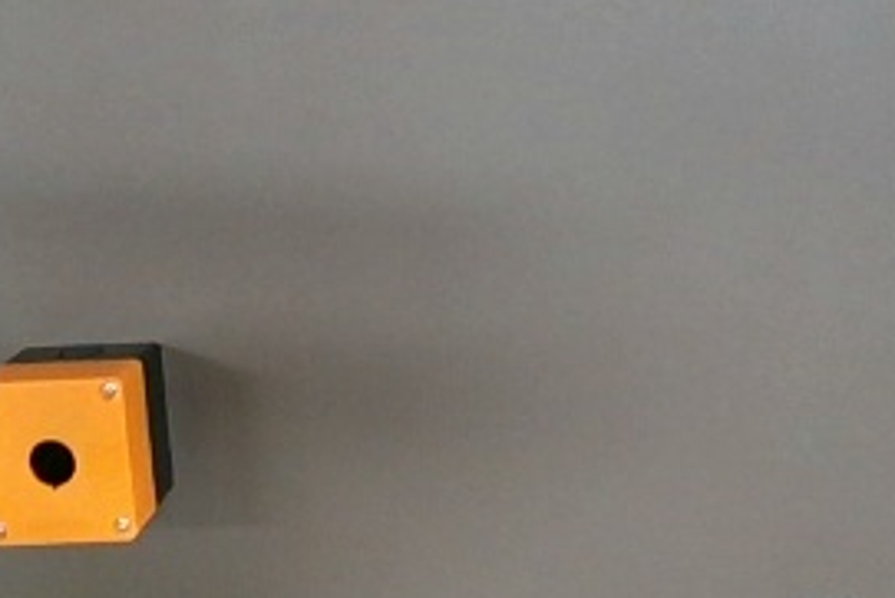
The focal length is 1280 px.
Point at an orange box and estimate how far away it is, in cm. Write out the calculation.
Position in the image: (74, 457)
Opposite edges: (63, 347), (77, 544)
Size in the image = sqrt((77 - 63)^2 + (544 - 347)^2) = 197 px
Real size ≈ 9.2 cm
Distance = focal length * real size / size in the image = 1280 * 9.2 / 197 = 59.8 cm
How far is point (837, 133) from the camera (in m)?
0.61
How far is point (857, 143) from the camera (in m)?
0.61
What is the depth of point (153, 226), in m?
0.63
